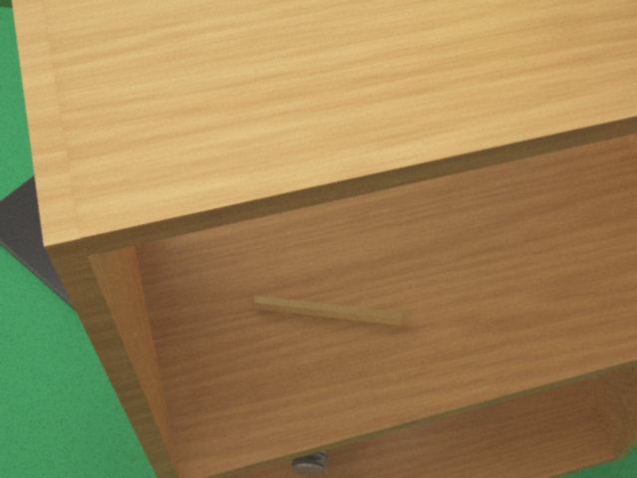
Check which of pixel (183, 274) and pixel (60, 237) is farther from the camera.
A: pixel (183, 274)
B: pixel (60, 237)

A

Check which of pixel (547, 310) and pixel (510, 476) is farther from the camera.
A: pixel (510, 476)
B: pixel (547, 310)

A

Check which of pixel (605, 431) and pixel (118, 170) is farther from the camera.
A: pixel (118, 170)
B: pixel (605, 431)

B

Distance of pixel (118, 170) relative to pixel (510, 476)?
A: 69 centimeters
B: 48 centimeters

B

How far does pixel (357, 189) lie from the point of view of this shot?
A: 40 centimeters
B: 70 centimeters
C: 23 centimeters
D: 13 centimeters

C

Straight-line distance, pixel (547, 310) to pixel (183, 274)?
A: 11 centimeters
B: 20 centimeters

B

